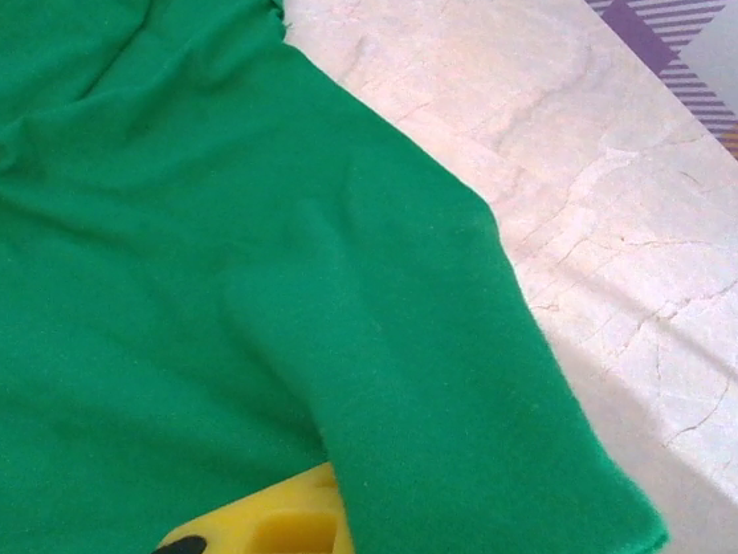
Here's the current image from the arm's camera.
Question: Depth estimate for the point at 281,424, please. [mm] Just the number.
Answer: 240

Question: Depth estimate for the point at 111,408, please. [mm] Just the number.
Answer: 228

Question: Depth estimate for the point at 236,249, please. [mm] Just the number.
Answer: 279

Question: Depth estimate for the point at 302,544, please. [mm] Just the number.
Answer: 72

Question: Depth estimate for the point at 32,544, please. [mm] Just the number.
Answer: 207

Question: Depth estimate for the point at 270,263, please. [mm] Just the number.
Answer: 269

